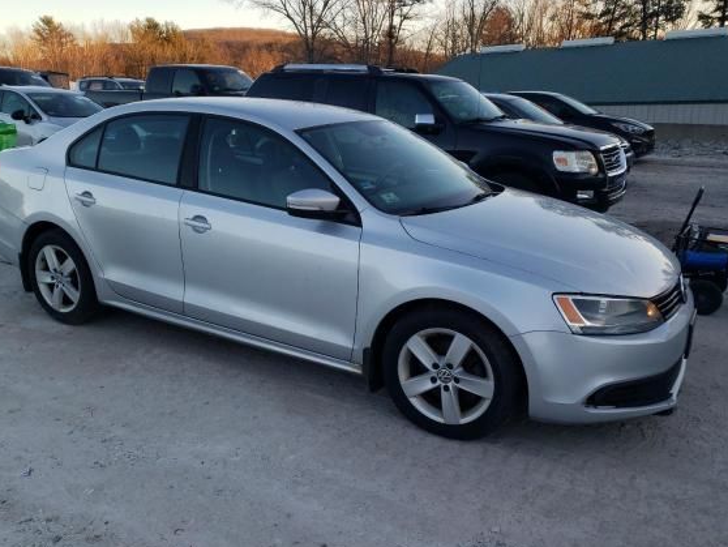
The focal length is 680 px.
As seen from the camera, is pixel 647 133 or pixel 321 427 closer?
pixel 321 427

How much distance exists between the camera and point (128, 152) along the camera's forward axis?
4.52m

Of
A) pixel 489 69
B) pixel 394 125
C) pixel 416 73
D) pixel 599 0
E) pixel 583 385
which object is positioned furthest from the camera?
pixel 599 0

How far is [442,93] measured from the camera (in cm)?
807

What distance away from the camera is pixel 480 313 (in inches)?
129

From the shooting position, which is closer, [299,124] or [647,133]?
[299,124]

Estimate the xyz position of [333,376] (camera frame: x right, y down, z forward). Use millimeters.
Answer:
(-193, 647, 4267)

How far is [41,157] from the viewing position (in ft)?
15.9

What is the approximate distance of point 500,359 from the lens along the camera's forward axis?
3.24 meters

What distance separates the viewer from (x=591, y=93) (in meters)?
26.3

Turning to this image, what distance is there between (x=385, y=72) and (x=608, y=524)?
649 cm

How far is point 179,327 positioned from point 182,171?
1.18 meters

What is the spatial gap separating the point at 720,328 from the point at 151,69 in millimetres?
13653

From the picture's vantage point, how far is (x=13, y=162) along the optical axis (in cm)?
500

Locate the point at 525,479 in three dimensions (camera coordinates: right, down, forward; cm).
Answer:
(75, 97, 319)

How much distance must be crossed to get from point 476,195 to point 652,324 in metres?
1.42

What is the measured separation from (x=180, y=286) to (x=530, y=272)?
7.16 ft

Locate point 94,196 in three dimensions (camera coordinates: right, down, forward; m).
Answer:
(-1.80, -0.51, 4.51)

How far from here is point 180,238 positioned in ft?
13.6

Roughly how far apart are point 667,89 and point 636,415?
24.8 meters

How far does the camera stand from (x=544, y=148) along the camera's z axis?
7.42m

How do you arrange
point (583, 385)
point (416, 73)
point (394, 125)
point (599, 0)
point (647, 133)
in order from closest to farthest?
point (583, 385) → point (394, 125) → point (416, 73) → point (647, 133) → point (599, 0)
